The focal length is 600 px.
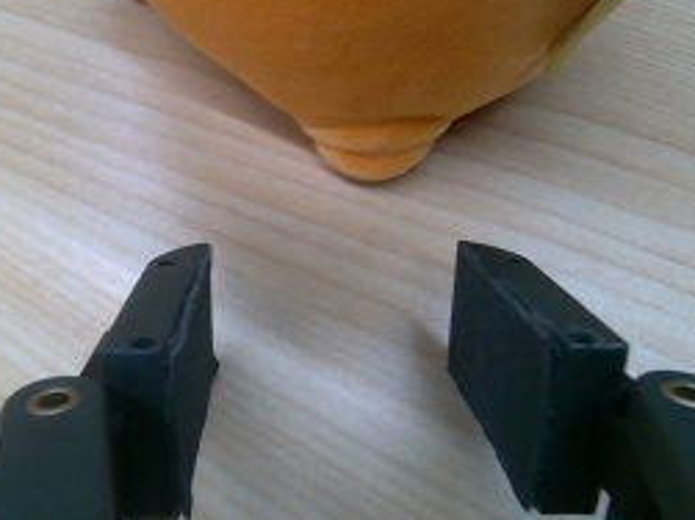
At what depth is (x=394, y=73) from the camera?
0.10 meters

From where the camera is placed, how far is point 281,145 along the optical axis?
5.53 inches

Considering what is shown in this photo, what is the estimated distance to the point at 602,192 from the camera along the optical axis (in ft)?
0.46

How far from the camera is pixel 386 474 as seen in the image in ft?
0.35

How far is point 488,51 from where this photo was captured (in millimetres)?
103

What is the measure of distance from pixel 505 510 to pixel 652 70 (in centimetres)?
11.9

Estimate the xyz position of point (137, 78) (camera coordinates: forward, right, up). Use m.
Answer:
(0.148, -0.054, 0.046)

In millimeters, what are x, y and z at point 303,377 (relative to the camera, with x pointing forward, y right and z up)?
(113, -9, -22)

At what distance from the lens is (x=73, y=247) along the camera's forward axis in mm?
122

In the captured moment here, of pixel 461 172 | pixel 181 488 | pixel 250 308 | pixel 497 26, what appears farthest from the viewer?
pixel 461 172

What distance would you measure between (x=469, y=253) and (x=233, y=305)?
50mm

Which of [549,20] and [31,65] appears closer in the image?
[549,20]

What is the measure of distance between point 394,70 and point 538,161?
5.4 cm

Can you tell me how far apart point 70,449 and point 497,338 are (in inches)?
2.13

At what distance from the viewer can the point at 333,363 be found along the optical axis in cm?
11.5

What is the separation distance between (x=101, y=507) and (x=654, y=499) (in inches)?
2.02

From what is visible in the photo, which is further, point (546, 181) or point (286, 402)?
point (546, 181)

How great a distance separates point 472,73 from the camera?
0.11 meters

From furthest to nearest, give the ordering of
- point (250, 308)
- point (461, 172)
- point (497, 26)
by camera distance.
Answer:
point (461, 172)
point (250, 308)
point (497, 26)

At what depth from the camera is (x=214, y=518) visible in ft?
0.33

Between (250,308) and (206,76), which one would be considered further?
(206,76)

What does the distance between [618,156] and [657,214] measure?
0.02 m

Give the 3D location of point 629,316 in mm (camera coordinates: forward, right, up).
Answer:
(125, 55, -11)
